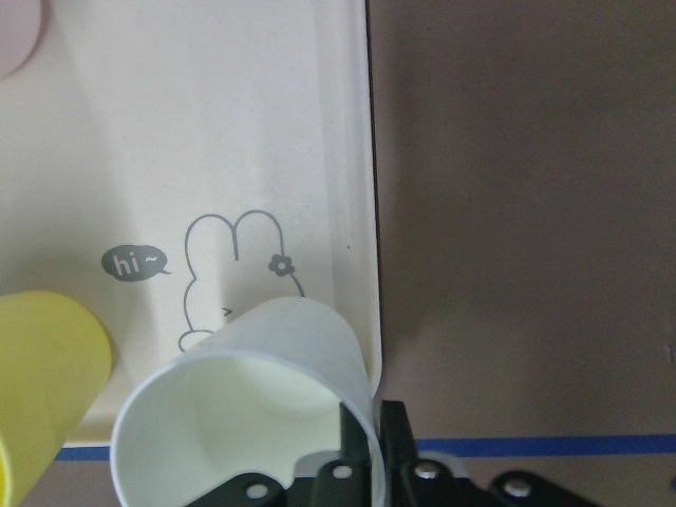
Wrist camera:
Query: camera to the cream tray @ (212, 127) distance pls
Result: around 196 millimetres
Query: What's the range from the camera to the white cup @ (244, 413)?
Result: around 213 millimetres
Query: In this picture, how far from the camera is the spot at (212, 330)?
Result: around 217 millimetres
